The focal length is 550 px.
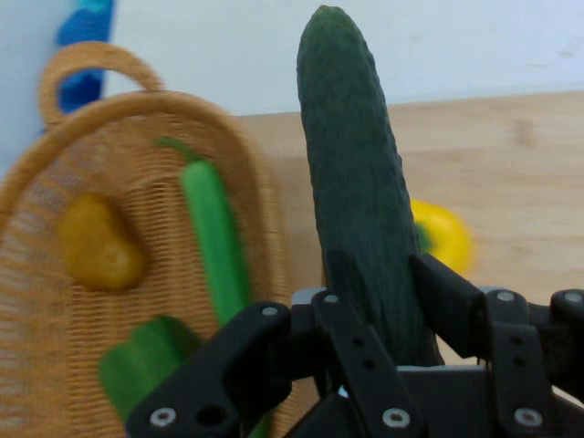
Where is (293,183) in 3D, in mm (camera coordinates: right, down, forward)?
(1, -30, 479)

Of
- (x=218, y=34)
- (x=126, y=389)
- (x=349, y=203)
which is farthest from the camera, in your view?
(x=218, y=34)

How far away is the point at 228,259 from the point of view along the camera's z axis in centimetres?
42.6

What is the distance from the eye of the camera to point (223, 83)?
547 mm

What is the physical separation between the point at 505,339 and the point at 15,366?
44.5cm

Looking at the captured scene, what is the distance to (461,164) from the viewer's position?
43.5 centimetres

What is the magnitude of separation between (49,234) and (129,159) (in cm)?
9.8

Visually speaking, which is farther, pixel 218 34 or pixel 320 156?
pixel 218 34

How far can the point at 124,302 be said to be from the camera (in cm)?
47.7

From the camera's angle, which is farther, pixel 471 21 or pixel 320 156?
pixel 471 21

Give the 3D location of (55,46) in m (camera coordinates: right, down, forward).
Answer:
(-0.269, -0.196, 0.631)

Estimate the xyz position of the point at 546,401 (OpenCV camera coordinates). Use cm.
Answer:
(4.4, 3.2, 9.8)

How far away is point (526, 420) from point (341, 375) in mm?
35

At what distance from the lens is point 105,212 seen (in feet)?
1.53

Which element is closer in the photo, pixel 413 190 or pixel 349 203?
pixel 349 203

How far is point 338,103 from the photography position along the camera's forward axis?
21.6 cm

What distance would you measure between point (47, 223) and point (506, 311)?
456mm

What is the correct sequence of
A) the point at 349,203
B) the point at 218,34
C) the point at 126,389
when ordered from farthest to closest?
the point at 218,34, the point at 126,389, the point at 349,203

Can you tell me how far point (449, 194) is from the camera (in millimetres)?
427

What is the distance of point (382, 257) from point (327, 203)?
0.03 metres

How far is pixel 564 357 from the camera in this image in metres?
0.14

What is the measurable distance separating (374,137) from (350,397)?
123 mm

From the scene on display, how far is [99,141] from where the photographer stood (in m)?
0.51
